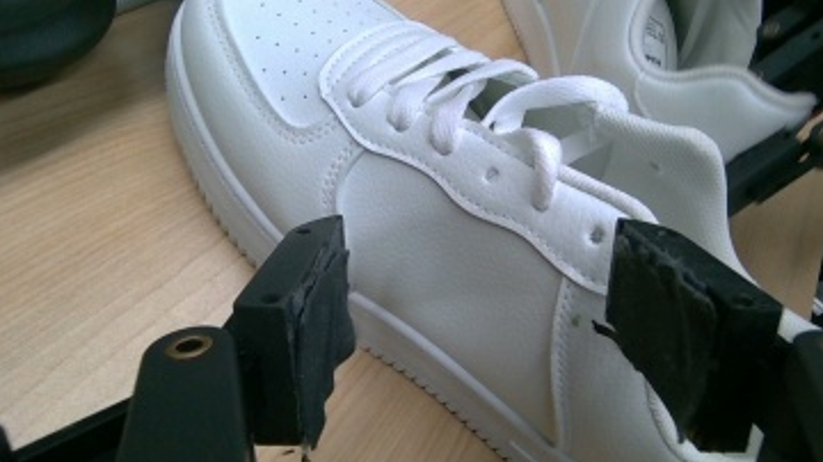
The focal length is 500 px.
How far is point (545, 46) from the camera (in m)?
0.282
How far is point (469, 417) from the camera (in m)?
0.179
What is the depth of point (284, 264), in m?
0.084
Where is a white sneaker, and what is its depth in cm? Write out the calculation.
Pixel: (330, 97)
Endpoints: (388, 361), (609, 86)
Apparent size = √((609 - 388)² + (361 - 86)²) = 353 px
Real size ≈ 11.7 cm
Depth = focal length · real size / apparent size = 500 · 11.7 / 353 = 16.6 cm
